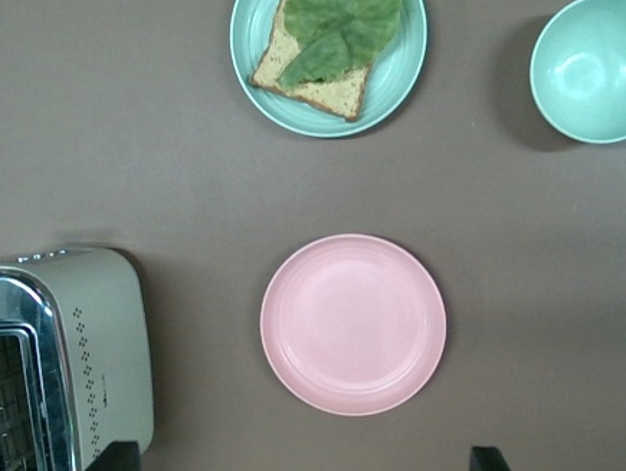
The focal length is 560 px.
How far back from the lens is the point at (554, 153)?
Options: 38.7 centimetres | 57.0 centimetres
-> 57.0 centimetres
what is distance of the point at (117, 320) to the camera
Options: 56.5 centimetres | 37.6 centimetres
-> 56.5 centimetres
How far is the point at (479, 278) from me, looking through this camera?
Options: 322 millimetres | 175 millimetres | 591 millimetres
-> 591 millimetres
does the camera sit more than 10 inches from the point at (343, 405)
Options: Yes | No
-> Yes
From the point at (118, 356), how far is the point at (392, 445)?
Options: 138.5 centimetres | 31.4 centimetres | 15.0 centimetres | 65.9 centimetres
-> 31.4 centimetres
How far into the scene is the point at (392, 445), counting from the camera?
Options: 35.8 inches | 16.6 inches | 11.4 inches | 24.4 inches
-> 24.4 inches
